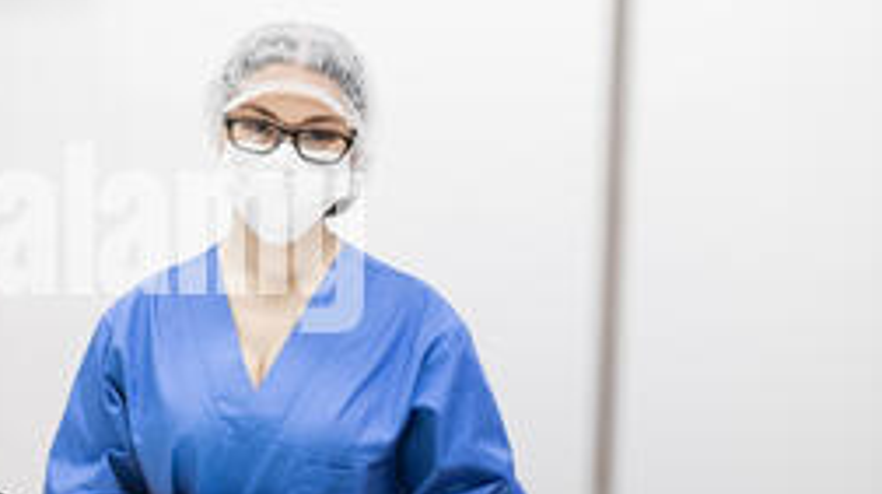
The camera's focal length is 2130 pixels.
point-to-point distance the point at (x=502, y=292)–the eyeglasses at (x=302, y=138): 0.51 m
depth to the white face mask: 2.38 m
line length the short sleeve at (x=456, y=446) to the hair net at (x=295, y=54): 0.48 m
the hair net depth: 2.40 m
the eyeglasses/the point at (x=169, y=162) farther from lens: the point at (x=169, y=162)
